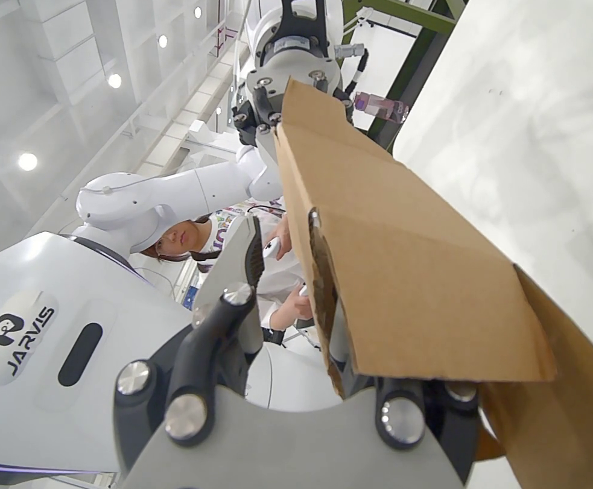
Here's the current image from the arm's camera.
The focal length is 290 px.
Relative to the camera, pixel (476, 365) sits at a depth of 0.07 m.
Measured in 3D, the distance from pixel (476, 365) to the carton at (412, 274) is 0.03 m.
Given the carton at (412, 274) and pixel (19, 14), the farther one from the lens is pixel (19, 14).
The estimated depth of pixel (203, 128) from the camera is 5.32 m.
A straight line from pixel (132, 30) to pixel (19, 14) would be 1.54 m long.
The photo places pixel (33, 28) at a depth of 3.06 m.
Measured from the camera, pixel (132, 30) is 4.11 m away.
The z-distance from the camera to pixel (29, 25) is 3.03 m.
